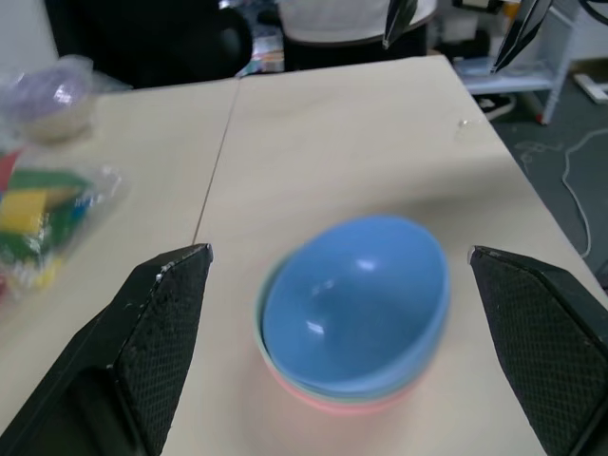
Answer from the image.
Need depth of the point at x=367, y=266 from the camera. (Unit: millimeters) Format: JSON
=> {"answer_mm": 285}
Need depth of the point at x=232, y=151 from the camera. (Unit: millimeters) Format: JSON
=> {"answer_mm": 501}
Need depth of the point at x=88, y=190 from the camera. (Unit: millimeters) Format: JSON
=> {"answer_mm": 415}
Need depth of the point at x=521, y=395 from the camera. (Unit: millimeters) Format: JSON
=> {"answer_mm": 79}
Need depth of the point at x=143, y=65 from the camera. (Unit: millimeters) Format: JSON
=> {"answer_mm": 830}
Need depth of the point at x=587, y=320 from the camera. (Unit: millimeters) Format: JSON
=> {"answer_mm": 63}
